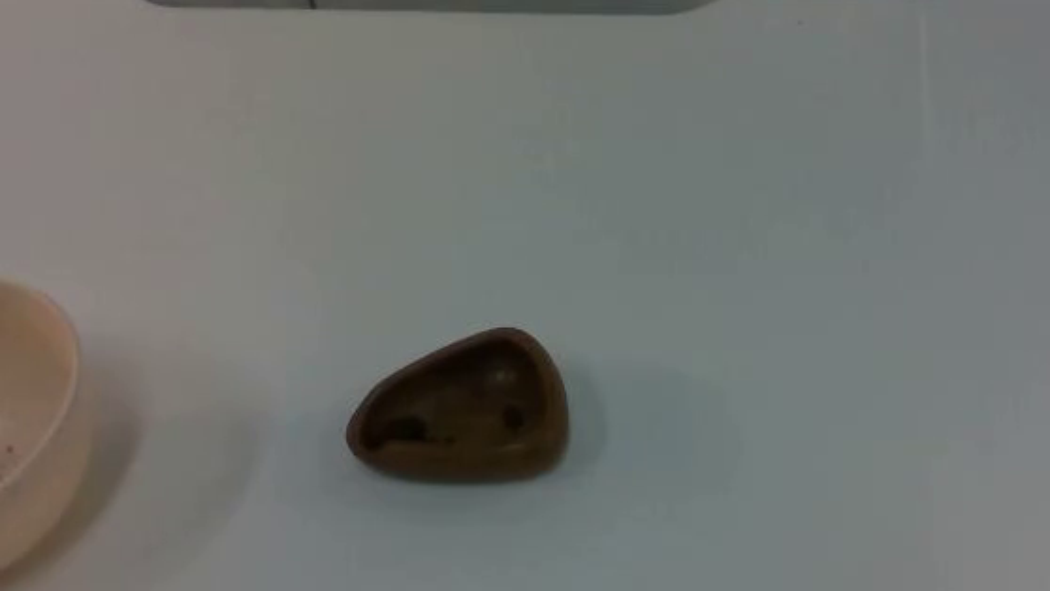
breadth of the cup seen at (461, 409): 9.0 cm.
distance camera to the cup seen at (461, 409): 50.8 cm.
